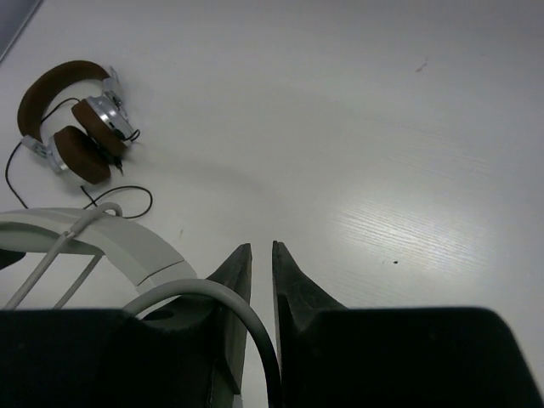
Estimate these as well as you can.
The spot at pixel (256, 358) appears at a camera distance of 14.7 in.
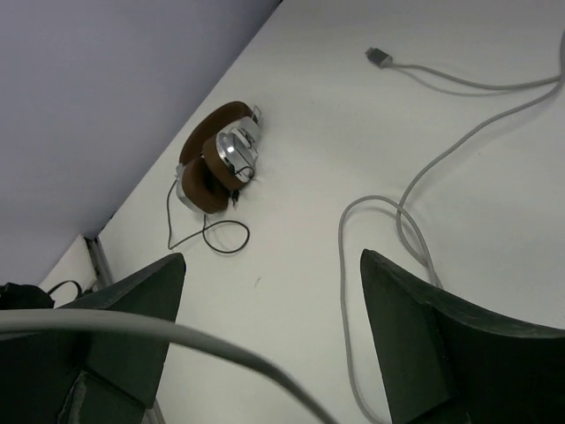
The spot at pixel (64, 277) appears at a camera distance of 27.8 in.
